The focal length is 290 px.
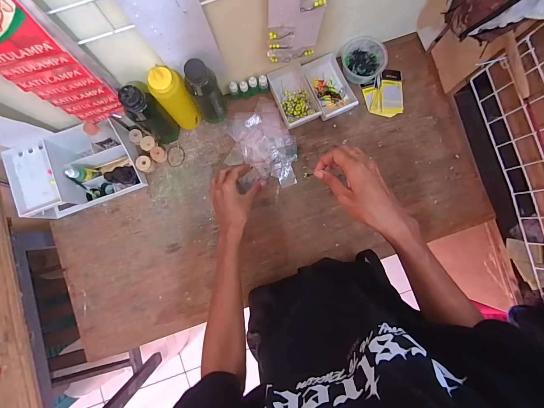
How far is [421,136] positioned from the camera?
0.689 m

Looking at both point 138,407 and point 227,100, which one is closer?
point 227,100

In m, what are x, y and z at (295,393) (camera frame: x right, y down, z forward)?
(0.025, 0.200, 0.303)

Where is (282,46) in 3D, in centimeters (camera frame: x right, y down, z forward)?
(2.0, -30.2, 55.4)

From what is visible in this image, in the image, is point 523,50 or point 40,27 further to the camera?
point 523,50

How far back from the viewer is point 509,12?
410 millimetres

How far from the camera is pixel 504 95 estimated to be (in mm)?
626

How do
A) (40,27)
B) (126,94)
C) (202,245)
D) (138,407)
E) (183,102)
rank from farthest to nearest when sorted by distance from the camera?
(138,407) > (202,245) > (183,102) > (126,94) > (40,27)

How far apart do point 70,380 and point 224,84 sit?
1.201 m

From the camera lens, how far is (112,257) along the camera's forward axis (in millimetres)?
666

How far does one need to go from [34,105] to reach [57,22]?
24.5cm

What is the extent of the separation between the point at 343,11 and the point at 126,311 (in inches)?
30.43

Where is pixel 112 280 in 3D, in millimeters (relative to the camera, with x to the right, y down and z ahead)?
(-367, 176, 664)

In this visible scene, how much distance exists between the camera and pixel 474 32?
50.9cm

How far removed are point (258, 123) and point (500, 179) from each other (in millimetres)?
600

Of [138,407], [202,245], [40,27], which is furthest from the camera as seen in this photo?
[138,407]

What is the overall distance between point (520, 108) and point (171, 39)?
0.690 meters

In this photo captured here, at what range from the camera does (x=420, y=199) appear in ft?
2.215

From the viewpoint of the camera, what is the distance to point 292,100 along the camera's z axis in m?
0.696

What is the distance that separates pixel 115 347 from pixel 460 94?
105.0cm

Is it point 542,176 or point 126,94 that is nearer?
point 126,94

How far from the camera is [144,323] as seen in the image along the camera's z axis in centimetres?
65.5

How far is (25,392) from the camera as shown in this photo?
0.548 metres
